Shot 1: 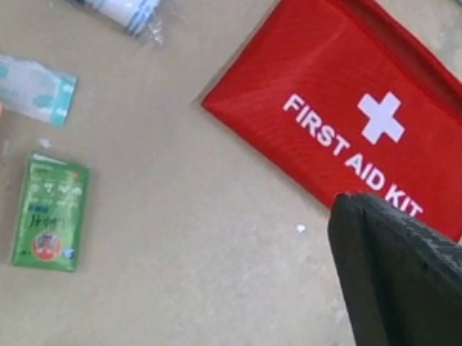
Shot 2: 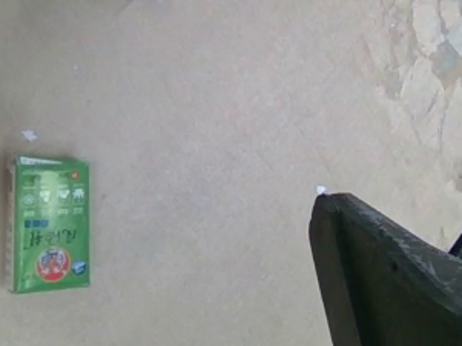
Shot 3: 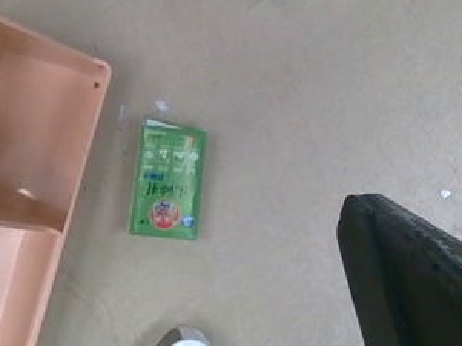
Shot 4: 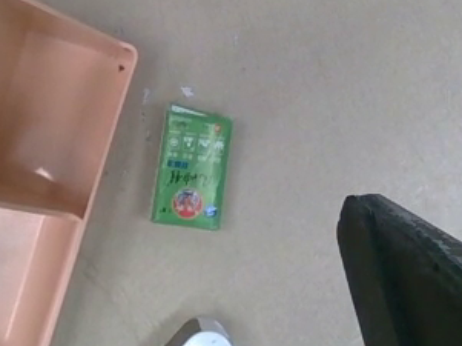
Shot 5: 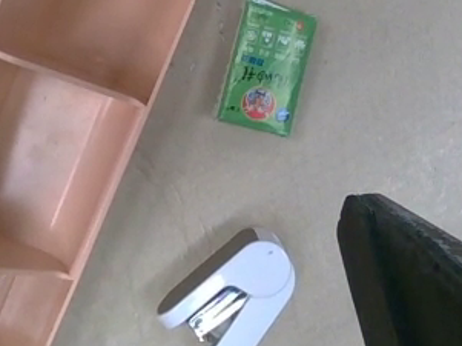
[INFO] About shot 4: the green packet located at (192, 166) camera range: 0.327 metres.
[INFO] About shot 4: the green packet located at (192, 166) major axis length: 0.057 metres.
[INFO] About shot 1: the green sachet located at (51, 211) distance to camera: 0.348 metres.
